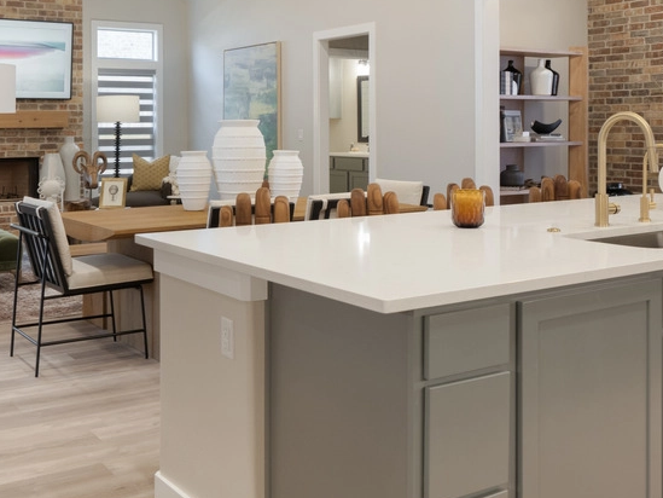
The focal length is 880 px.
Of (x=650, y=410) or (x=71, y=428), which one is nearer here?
(x=650, y=410)

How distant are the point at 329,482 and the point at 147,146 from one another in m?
9.02

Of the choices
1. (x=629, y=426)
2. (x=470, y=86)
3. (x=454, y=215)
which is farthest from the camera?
(x=470, y=86)

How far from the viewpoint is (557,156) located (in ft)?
26.9

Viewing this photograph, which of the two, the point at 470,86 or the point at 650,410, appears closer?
the point at 650,410

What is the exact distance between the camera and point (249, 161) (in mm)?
4047

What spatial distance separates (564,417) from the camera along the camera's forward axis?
2.13m

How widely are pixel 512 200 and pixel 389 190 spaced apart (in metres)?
2.21

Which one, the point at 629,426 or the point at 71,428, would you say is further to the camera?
the point at 71,428

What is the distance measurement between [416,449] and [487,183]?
189 inches

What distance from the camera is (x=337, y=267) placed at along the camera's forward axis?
209 cm

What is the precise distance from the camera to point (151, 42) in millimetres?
10512

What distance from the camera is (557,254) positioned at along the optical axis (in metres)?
2.34

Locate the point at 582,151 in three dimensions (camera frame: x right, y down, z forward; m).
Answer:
(2.25, -0.90, 8.15)

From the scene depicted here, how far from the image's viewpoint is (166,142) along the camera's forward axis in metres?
10.7

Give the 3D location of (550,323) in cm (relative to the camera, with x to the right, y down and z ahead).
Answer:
(49, 16, 207)

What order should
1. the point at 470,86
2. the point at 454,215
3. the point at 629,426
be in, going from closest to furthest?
1. the point at 629,426
2. the point at 454,215
3. the point at 470,86

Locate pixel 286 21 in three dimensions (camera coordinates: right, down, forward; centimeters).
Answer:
(-46, -230, 866)

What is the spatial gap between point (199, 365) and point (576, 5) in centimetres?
674

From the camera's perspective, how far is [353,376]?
78.6 inches

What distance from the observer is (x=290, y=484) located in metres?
2.25

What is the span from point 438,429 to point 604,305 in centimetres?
57

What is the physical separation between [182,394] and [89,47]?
8311 millimetres
